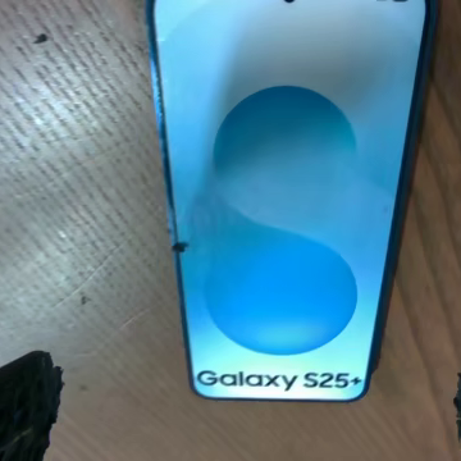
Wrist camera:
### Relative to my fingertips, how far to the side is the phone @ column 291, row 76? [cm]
Around 0.9 centimeters right.

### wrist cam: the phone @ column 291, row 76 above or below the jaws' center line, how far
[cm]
The phone @ column 291, row 76 is 6.0 centimeters up.

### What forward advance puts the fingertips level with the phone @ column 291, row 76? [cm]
Roughly 5.4 centimeters.

